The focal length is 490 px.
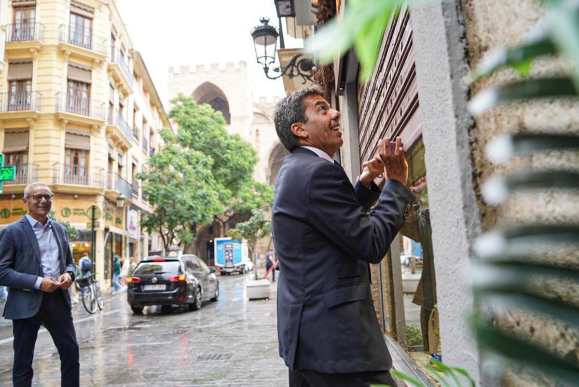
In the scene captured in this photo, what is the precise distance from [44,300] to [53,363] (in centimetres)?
311

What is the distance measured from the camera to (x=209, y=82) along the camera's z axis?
5572cm

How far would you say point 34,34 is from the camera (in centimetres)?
2448

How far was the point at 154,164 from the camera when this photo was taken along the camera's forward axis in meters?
30.1

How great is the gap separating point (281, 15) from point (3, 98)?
21.4 metres

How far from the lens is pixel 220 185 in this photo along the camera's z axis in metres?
37.9

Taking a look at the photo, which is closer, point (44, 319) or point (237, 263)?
point (44, 319)

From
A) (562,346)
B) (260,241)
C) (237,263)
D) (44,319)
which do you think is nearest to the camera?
(562,346)

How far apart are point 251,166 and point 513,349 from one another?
42103 millimetres

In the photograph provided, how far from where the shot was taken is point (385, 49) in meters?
3.18

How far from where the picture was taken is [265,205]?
4641 centimetres

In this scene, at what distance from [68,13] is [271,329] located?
75.1ft

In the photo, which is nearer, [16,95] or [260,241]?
[16,95]

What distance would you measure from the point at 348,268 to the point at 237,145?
1563 inches

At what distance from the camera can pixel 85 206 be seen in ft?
81.7

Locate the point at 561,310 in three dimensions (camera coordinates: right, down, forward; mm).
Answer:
(202, 87, 364)

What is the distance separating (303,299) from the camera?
5.82 feet

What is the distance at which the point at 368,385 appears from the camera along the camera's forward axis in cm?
168

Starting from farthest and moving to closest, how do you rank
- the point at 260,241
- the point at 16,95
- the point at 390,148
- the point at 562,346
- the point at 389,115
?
the point at 260,241
the point at 16,95
the point at 389,115
the point at 390,148
the point at 562,346

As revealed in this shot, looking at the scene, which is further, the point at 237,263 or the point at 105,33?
the point at 237,263

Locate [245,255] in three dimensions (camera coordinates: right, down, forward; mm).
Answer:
(-4087, 5762, 45469)

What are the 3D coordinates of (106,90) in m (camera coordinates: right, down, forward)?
(-9.93, -5.61, 26.70)

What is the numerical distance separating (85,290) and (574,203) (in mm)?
14765
